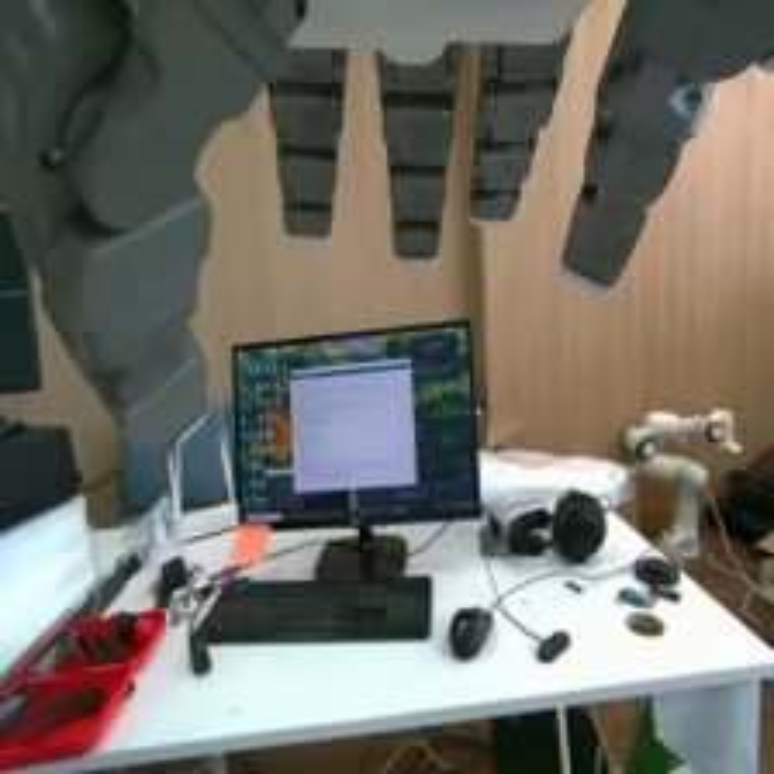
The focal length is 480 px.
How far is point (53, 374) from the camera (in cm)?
269.2
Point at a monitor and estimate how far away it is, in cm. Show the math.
Pixel: (378, 430)
Edges: (235, 459), (473, 445)
Size in the image = sqrt((473 - 235)^2 + (459 - 445)^2) = 238 px
Actual size: about 54.3 cm
Depth = focal length * actual size / size in the image = 480 * 54.3 / 238 = 109.5 cm
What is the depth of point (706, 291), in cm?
275.8
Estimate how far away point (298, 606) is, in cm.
93.5
